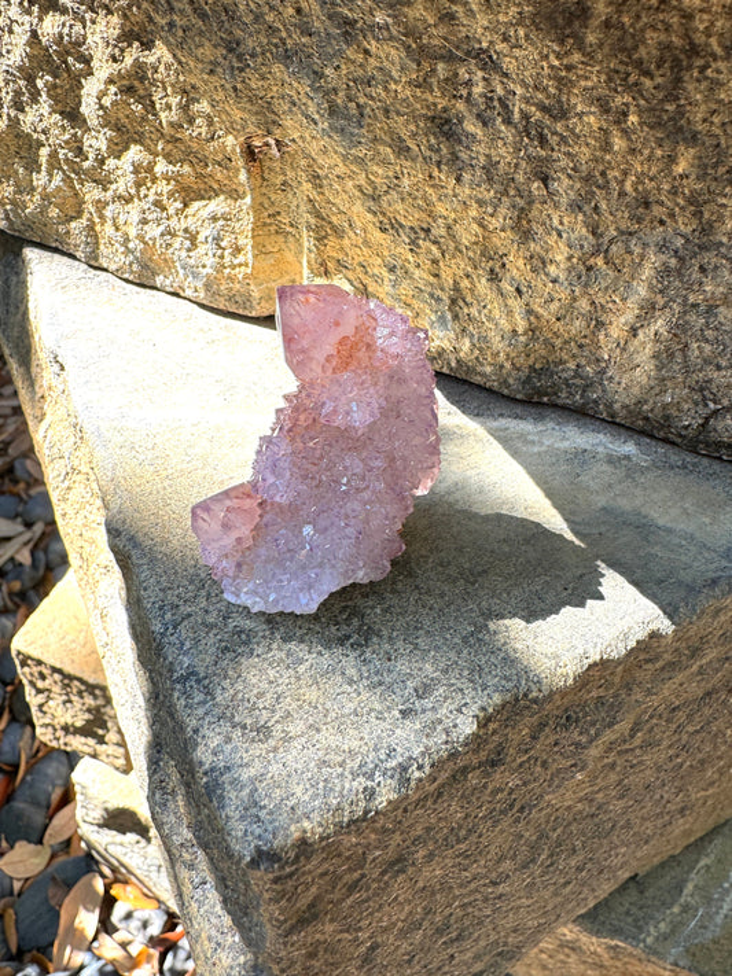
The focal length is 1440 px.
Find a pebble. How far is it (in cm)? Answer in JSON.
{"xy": [41, 908], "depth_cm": 55.2}
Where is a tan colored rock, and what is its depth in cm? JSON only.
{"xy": [67, 678], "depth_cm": 53.2}
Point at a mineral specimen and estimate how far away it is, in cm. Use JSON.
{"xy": [330, 457], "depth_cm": 36.9}
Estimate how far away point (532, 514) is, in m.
0.41
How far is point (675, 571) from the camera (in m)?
0.39
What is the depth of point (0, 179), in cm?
54.2
